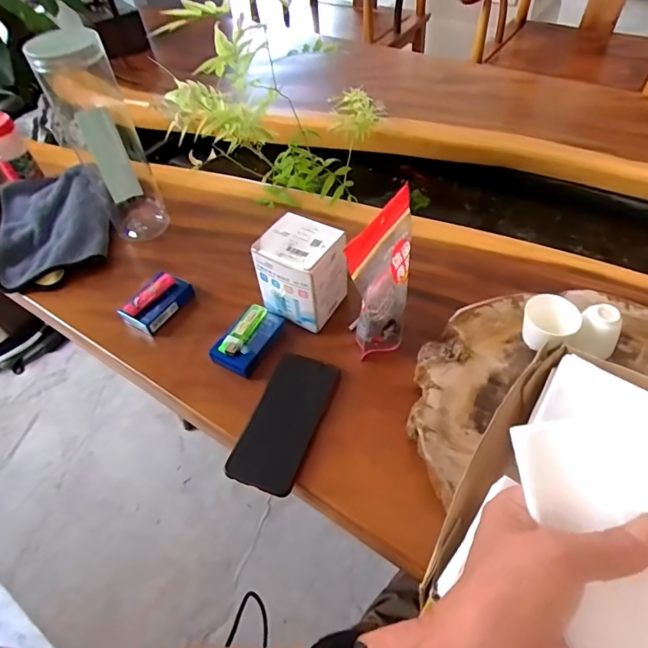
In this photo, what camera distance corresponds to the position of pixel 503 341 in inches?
20.64

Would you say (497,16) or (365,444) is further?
(497,16)

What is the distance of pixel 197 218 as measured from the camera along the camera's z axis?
2.807 feet

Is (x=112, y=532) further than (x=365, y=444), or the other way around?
(x=112, y=532)

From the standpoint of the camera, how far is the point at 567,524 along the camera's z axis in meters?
0.259

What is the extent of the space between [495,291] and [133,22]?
1170 mm

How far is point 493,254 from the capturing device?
2.255 ft

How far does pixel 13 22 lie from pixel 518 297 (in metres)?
1.805

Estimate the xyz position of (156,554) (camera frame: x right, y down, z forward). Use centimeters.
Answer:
(-41.4, 57.0, 114.3)

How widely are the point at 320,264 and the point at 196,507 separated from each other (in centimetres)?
93.3

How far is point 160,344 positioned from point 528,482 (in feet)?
1.638

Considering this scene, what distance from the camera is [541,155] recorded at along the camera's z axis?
85.7 centimetres

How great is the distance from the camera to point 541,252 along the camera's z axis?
2.254ft

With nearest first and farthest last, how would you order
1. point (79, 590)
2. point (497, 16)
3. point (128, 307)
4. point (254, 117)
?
point (128, 307) < point (254, 117) < point (79, 590) < point (497, 16)

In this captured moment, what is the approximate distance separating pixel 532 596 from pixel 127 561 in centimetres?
117.5

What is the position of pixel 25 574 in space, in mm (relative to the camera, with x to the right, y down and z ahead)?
(-727, 610, 1129)

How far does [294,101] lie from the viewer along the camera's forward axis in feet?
3.638

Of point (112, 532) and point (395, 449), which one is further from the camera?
point (112, 532)

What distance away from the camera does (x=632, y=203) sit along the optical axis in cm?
81.0

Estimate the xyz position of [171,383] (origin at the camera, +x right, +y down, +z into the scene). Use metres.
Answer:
(-0.197, 0.077, 0.599)

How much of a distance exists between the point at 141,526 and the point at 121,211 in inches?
31.81

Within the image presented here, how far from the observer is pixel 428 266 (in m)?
0.655

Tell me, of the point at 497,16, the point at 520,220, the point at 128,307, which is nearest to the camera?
the point at 128,307
